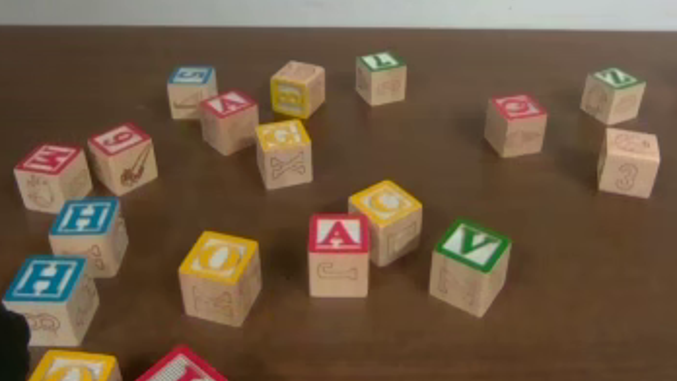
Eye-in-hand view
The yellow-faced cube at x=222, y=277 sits 20.9 centimetres from the gripper's fingertips.
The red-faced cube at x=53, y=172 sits 36.8 centimetres from the camera.
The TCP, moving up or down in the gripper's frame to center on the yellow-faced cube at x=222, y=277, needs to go 12.6 centimetres down.
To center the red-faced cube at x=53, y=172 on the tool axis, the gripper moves 16.6 centimetres to the left and 12.1 centimetres down.
